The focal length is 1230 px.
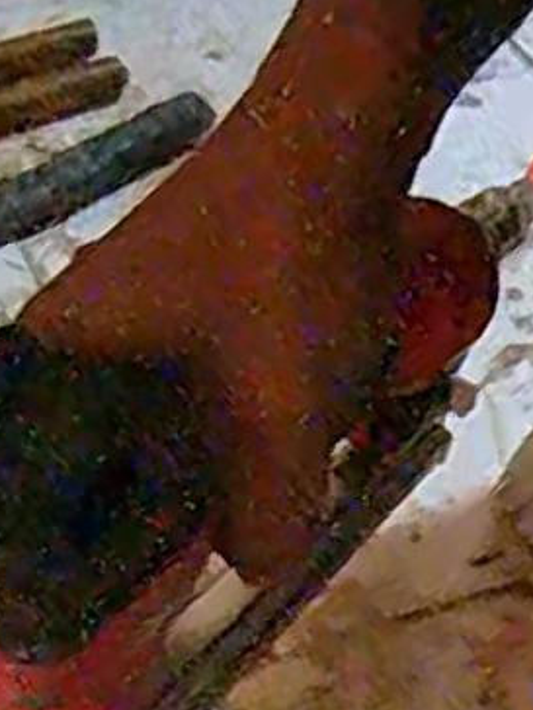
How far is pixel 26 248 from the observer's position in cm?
55.8

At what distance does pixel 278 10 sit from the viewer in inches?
28.34

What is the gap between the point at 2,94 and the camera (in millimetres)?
627

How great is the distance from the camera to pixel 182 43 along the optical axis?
68.4cm

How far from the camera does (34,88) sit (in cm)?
63.4

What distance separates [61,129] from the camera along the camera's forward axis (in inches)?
24.54
